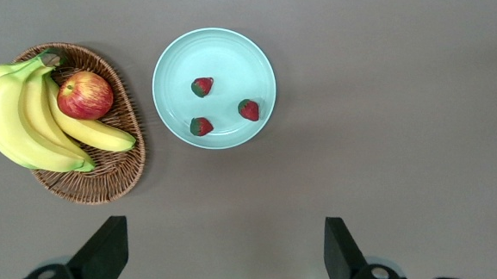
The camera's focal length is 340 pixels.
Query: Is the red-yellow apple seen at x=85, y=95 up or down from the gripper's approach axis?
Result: Up
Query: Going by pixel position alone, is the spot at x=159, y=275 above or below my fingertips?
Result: Below
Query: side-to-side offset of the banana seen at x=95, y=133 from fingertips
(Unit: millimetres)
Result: Left by 233 mm
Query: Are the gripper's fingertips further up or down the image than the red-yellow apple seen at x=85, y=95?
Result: Down
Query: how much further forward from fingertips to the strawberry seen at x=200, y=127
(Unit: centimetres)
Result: 37.9 cm
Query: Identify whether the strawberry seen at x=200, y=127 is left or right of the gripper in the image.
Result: Left
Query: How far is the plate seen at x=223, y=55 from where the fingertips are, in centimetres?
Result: 40.0 cm
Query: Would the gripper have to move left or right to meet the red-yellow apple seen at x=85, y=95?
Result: Left
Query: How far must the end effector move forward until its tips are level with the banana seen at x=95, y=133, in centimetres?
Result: 36.3 cm
